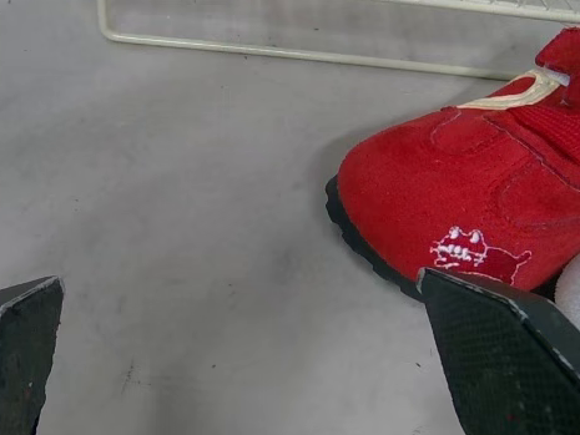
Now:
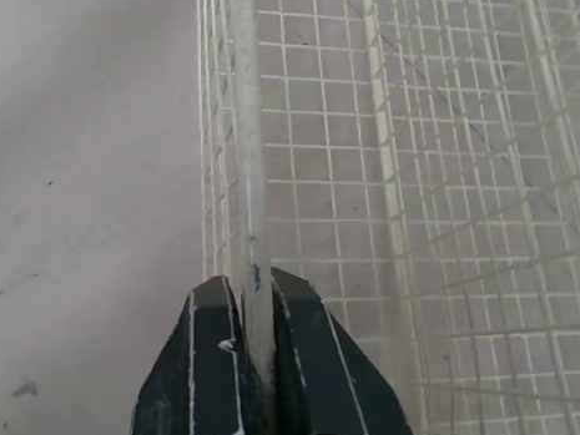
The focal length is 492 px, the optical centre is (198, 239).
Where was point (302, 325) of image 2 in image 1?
on the gripper
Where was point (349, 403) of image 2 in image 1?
on the gripper
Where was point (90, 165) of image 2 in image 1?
out of view
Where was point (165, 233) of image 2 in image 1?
out of view
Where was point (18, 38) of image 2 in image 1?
out of view
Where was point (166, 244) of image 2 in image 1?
out of view
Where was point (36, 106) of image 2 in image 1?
out of view
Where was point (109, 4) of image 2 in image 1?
out of view
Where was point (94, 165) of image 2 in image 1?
out of view
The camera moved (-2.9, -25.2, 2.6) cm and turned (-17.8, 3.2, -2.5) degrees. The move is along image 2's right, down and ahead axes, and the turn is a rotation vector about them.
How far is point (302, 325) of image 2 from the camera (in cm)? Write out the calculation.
In image 1: it moves with the camera, so can't triangulate
Estimated depth ≈ 6.8 cm
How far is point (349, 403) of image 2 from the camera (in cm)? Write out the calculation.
In image 1: it moves with the camera, so can't triangulate
Estimated depth ≈ 6.1 cm
